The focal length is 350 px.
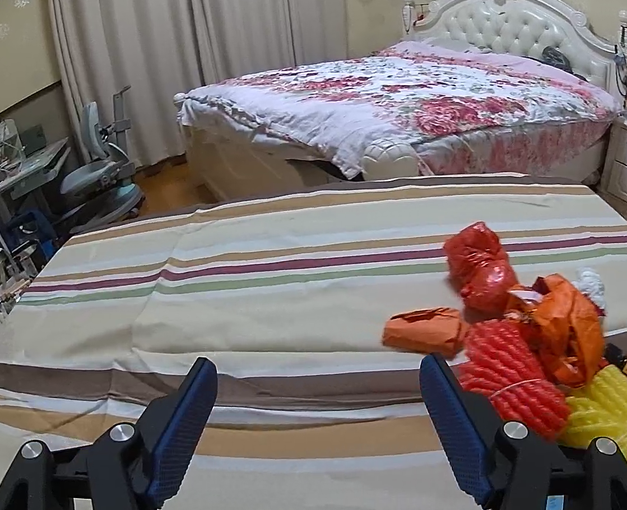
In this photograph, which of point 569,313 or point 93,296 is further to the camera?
point 93,296

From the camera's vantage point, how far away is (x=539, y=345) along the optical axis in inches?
5.89

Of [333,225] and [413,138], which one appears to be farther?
[413,138]

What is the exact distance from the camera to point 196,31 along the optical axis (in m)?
2.099

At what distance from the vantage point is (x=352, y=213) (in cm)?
36.2

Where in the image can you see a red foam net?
(509, 380)

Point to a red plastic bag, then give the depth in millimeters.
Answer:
(478, 263), 234 millimeters

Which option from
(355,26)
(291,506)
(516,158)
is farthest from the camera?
(355,26)

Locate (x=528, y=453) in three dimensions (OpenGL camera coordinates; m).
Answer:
(0.049, -0.045, -0.058)

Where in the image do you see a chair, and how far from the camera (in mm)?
[100, 173], 1710 mm

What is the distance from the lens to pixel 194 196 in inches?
81.40

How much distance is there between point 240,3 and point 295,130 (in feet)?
7.683

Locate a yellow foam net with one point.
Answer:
(616,420)

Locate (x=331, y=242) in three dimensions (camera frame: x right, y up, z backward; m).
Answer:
(0.017, 0.011, -0.322)

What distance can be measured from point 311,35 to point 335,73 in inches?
69.93

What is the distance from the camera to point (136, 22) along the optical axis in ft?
6.106

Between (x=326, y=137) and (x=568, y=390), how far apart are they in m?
0.577

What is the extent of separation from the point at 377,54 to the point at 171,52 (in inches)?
60.73

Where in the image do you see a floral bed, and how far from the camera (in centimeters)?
[397, 106], 68.9 centimeters

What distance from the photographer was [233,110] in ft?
3.315

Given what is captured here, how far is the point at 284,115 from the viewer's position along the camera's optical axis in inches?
30.01

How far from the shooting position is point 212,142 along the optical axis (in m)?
1.520
